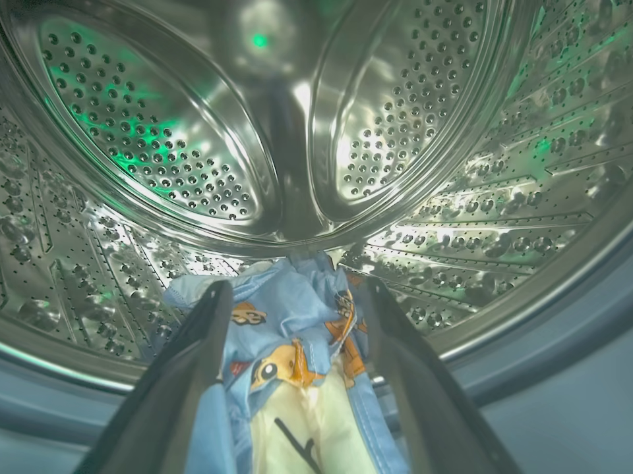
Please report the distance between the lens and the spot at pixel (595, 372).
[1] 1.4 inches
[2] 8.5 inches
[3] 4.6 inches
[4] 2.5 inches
3
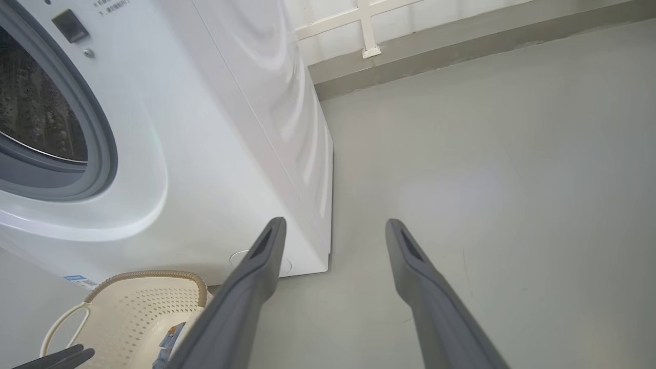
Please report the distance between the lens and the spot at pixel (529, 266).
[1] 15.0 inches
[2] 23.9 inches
1
